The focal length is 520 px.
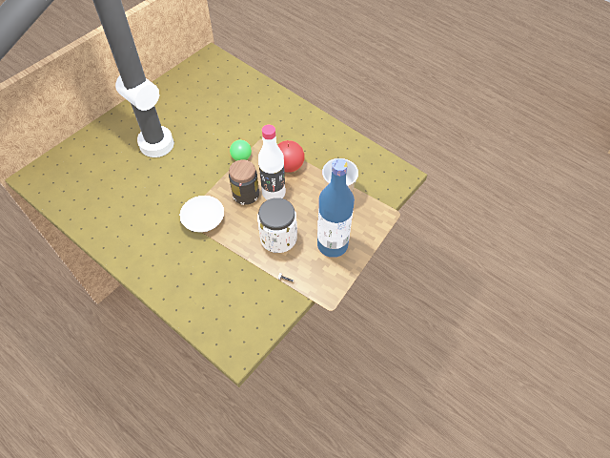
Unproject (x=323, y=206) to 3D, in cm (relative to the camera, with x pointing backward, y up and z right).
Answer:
(-110.2, 4.7, 3.9)

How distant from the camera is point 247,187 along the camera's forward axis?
127.1 cm

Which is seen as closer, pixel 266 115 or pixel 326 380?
pixel 266 115

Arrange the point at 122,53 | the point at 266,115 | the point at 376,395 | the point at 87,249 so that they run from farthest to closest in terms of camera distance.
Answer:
the point at 376,395, the point at 266,115, the point at 87,249, the point at 122,53

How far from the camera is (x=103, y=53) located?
4.569ft

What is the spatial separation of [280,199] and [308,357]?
864 millimetres

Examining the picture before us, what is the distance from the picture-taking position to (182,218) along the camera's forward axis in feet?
4.213

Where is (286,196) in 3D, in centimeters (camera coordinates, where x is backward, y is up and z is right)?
(-135.1, 8.5, -4.8)

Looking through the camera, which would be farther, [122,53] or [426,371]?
[426,371]

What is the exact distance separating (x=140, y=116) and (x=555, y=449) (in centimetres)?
165.4

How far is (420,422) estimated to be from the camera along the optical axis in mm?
1760

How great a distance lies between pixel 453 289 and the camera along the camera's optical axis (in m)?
2.028

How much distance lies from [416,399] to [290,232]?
94.0 centimetres

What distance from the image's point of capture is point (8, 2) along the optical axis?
94.3cm

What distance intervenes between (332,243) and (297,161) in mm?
264

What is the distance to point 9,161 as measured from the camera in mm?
1359

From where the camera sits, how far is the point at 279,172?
1.254m
